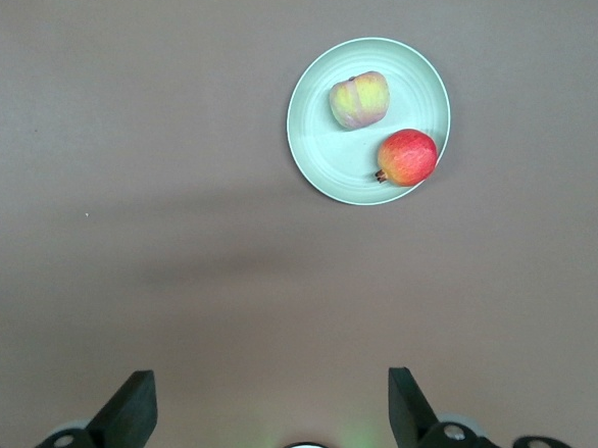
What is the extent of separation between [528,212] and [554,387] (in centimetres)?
31.4

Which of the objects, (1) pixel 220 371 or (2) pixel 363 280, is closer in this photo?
(2) pixel 363 280

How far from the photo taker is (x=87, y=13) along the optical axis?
546 millimetres

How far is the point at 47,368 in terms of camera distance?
26.82 inches

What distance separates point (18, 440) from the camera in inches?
28.26

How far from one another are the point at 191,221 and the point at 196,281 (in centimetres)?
9.8

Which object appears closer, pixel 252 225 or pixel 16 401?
pixel 252 225

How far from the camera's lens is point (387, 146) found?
523 mm

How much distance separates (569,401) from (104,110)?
88.6 cm

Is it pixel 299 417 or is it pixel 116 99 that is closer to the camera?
pixel 116 99

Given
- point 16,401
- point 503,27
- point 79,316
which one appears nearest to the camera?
point 503,27

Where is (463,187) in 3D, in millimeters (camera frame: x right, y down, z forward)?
(244, -54, 585)

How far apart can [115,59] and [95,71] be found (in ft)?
0.117

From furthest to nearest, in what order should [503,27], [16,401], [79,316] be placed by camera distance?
[16,401]
[79,316]
[503,27]

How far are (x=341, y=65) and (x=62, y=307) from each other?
58.8cm

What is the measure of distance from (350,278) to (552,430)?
45.7cm

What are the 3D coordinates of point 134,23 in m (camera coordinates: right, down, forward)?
(-0.228, -0.277, 0.548)

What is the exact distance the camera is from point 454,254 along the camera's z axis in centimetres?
60.9

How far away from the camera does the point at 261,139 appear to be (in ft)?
1.899

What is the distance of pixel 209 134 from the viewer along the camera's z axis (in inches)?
22.80

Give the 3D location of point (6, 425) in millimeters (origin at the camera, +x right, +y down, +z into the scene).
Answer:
(-536, 369, 711)

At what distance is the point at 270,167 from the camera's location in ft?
1.929

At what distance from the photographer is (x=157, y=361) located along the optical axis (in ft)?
2.199
